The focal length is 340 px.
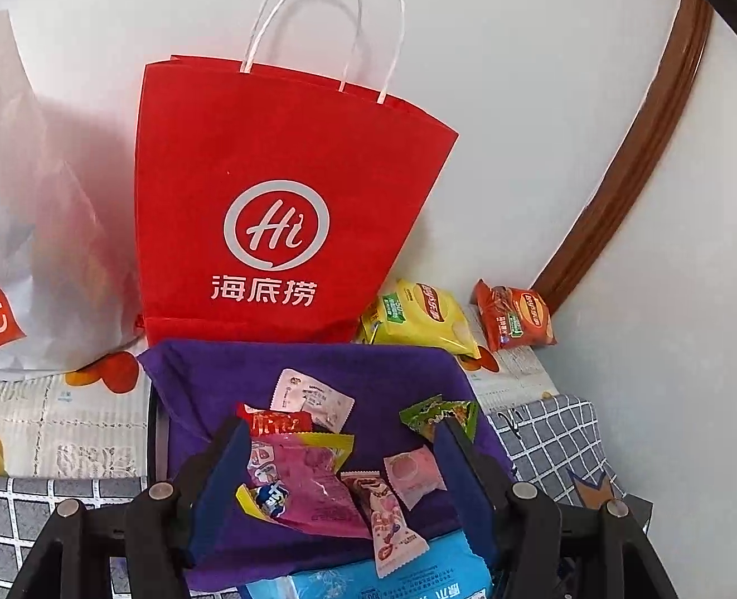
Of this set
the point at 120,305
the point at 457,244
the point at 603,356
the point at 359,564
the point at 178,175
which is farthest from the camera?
the point at 603,356

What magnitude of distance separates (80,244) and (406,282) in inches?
15.42

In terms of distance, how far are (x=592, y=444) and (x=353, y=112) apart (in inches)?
22.95

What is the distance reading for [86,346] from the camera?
0.23 meters

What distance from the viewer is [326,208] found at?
0.26m

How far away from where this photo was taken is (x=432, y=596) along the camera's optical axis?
167 mm

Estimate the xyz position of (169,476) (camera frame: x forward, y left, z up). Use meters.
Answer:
(0.208, 0.154, -0.136)

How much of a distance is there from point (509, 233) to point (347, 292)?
13.49 inches

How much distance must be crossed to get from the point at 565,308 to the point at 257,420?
63.9 cm

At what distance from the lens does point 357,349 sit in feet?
1.19

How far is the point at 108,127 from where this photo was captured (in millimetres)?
219

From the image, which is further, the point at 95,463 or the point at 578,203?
the point at 578,203

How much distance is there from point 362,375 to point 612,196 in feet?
1.83

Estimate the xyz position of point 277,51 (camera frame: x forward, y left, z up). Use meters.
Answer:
(0.244, 0.076, 0.228)

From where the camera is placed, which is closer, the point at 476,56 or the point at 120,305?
the point at 120,305

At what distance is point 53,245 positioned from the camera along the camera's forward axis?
0.16 metres

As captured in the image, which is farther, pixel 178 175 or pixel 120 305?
pixel 120 305

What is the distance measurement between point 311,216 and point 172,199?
10.7 centimetres

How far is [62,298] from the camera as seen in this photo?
0.610 ft

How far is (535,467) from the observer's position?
1.189ft

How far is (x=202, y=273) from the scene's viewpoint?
26.2 centimetres

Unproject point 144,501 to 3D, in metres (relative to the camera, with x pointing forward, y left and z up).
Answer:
(0.057, 0.052, -0.046)

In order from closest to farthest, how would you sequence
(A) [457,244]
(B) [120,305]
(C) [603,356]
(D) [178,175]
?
1. (D) [178,175]
2. (B) [120,305]
3. (A) [457,244]
4. (C) [603,356]
